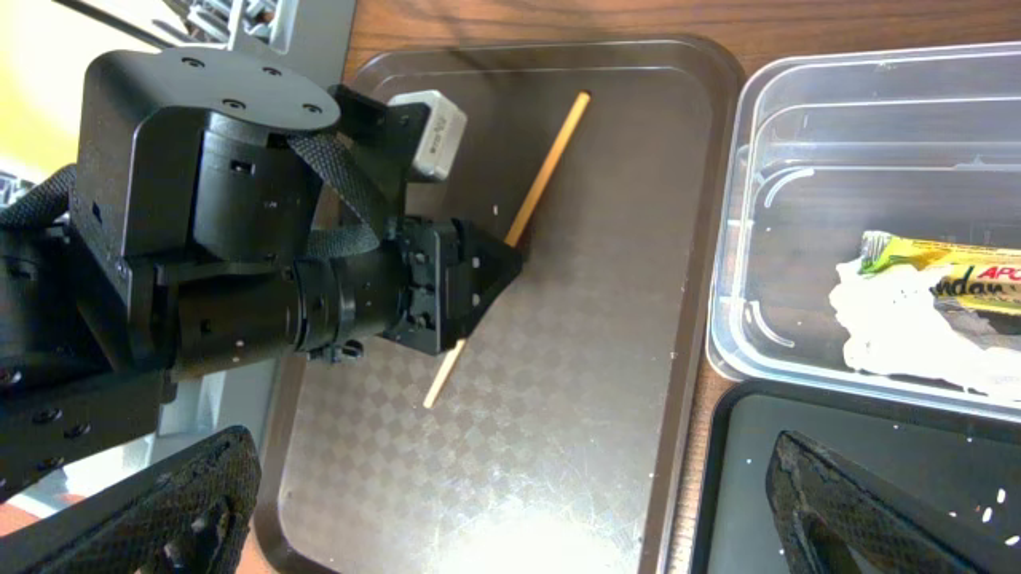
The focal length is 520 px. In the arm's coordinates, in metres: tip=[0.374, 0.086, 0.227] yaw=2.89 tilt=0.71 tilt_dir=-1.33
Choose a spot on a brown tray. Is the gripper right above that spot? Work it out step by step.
Brown tray: at (516, 480)
Going straight down, the gripper lands at: (654, 410)
Error right in the image: about -0.086 m
Error up in the image: about -0.046 m
Image right, in the arm's axes = (cos(yaw), sin(yaw)) = (cos(2.89), sin(2.89)) = (-0.969, 0.249)
Image up, in the arm's axes = (-sin(yaw), cos(yaw)) = (-0.249, -0.969)
Move = error right * image right + error up * image up = -0.086 * (-0.969, 0.249) + (-0.046) * (-0.249, -0.969) = (0.095, 0.023) m
Goal = tip + move = (0.374, 0.086) + (0.095, 0.023) = (0.469, 0.109) m
Distance to move = sqrt(0.095^2 + 0.023^2) = 0.098 m
Lined up (within 0.02 m)? 0.098 >= 0.02, so no
